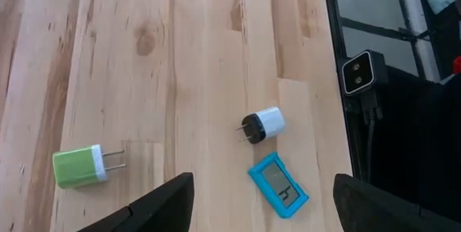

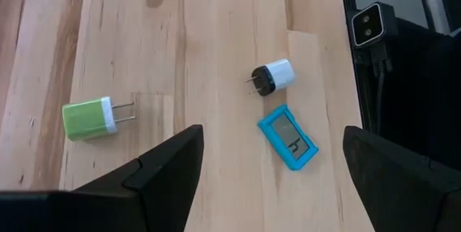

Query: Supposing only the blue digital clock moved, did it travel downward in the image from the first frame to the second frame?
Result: no
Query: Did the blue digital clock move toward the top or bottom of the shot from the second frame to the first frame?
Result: bottom
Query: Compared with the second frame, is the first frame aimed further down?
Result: no
